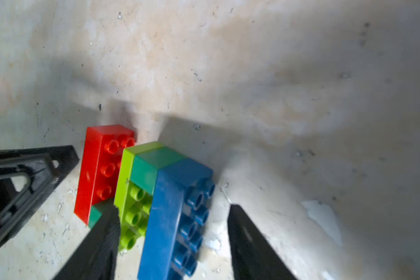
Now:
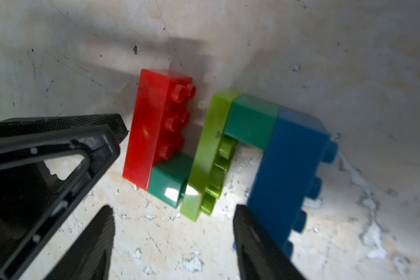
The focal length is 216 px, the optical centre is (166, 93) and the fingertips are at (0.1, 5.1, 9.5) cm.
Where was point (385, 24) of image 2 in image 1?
[248, 96]
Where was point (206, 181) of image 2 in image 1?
[121, 218]
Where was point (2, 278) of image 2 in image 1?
out of view
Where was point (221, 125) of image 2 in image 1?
[128, 173]
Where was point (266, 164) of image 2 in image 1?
[153, 207]
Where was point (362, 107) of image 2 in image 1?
[240, 161]
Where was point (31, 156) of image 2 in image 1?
out of view
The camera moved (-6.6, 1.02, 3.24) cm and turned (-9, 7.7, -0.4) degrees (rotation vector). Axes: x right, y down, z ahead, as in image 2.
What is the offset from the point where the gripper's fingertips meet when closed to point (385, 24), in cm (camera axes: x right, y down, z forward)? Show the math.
In image 1: (248, 96)
Lens distortion: small
With the camera's turn undone = (248, 96) rotated by (9, -7.7, 0.4) degrees = (217, 63)
Parallax in x = 217 - 385 = -168 px
Pixels from centre = 217 - 166 = 51 px
Depth = (focal length * move right - pixels from centre * move ahead) / parallax = (216 * (-6.6) - 51 * 3.24) / (-168) = (-1425.6 - 165.24) / (-168) = -1590.84 / (-168) = 9.5 cm
Right of the camera = (x - centre x) * depth / focal length = (385 - 166) * 9.5 / 216 = 9.6 cm
Down from the camera = (y - centre y) * depth / focal length = (24 - 93) * 9.5 / 216 = -3.0 cm
From the fingertips = (right, down, depth) - fingertips = (9.6, -3.0, 9.5) - (0.1, 5.1, 9.5) = (9.5, -8.1, 0.0) cm
Between the fingers? no
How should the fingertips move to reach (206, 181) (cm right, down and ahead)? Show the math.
In image 1: (121, 218)
Lens distortion: small
With the camera's turn undone = (121, 218) rotated by (9, -7.7, 0.4) degrees = (93, 179)
Parallax in x = 93 - 206 = -113 px
Pixels from centre = 93 - 166 = -73 px
Depth = (focal length * move right - pixels from centre * move ahead) / parallax = (216 * (-6.6) - (-73) * 3.24) / (-113) = (-1425.6 - (-236.52)) / (-113) = -1189.08 / (-113) = 10.5 cm
Right of the camera ~ 1.9 cm
Down from the camera ~ 4.0 cm
From the fingertips = (right, down, depth) - fingertips = (1.9, 4.0, 10.5) - (0.1, 5.1, 9.5) = (1.8, -1.1, 1.0) cm
Between the fingers? maybe
